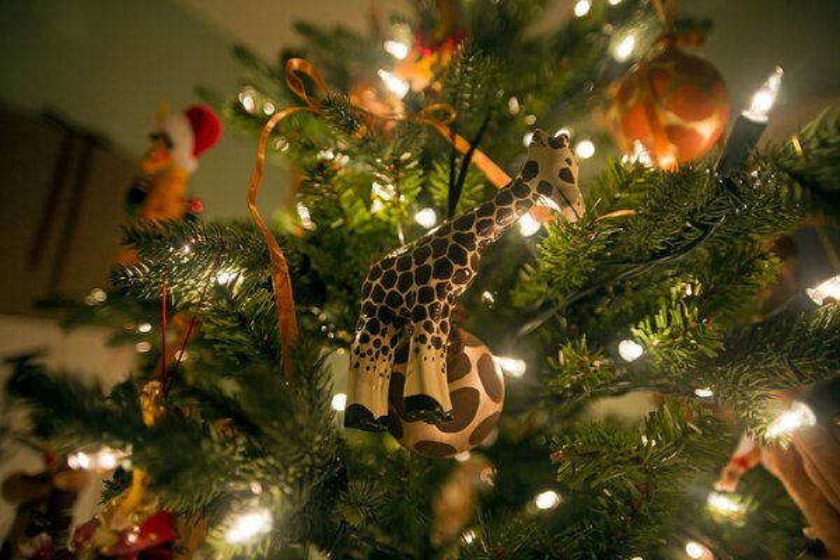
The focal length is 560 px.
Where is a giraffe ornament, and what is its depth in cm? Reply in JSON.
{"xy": [434, 290], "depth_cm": 15.9}
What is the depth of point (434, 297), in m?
0.159
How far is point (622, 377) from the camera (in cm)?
19.4
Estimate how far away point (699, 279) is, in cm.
19.3
